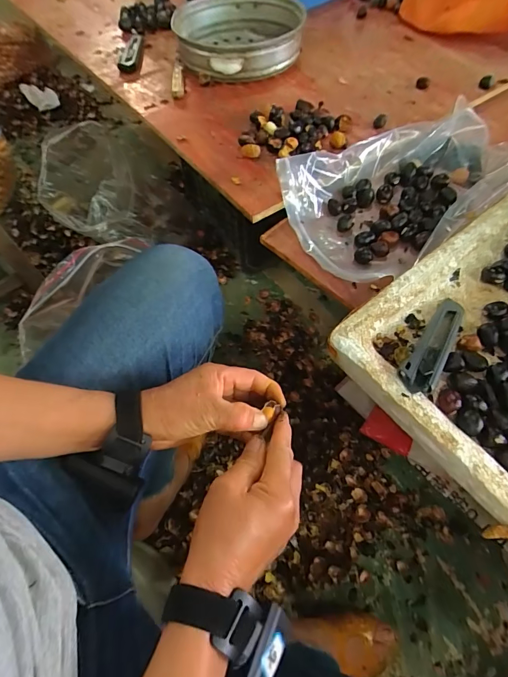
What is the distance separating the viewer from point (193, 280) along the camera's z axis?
429 mm

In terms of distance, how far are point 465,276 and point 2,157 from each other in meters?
1.218

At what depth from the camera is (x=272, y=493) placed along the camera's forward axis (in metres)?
0.284

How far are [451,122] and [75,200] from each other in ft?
3.020

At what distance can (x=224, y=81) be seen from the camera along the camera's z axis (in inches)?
26.36

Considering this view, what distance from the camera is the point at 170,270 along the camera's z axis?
422 millimetres

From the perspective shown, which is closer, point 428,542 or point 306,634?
point 306,634

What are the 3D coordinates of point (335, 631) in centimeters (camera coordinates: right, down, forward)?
(11.8, 42.3, 54.7)

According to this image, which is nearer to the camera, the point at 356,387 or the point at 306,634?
the point at 306,634

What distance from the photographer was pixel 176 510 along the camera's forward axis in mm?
668

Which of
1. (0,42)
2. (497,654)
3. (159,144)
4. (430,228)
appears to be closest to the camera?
(430,228)

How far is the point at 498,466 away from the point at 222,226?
80.9cm

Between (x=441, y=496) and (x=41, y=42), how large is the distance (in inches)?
79.18

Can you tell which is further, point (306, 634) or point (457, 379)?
point (306, 634)

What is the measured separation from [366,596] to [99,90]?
1812 mm

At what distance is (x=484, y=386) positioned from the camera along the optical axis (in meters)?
0.366

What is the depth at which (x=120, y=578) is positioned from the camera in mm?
341

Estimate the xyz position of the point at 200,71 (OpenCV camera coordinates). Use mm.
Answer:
(-96, -478, 678)

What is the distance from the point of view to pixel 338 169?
546 millimetres

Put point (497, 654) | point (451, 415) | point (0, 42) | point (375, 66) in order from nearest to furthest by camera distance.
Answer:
point (451, 415) → point (497, 654) → point (375, 66) → point (0, 42)

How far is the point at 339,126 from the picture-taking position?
23.22 inches

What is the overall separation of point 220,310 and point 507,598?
664mm

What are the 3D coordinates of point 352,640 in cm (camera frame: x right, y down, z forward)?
(14.3, 44.0, 55.3)
